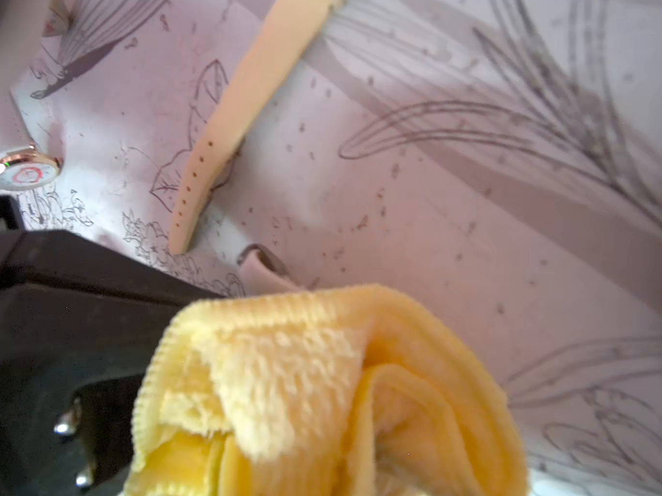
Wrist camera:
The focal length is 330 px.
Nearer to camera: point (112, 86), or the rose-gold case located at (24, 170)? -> point (112, 86)
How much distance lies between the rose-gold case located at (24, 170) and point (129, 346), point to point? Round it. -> 0.16 m
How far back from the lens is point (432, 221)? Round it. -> 0.09 m
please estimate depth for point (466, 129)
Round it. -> 0.08 m
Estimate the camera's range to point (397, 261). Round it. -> 0.10 m
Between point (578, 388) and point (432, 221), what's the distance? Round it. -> 0.05 m
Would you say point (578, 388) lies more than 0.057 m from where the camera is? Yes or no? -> yes
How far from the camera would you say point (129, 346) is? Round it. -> 0.07 m
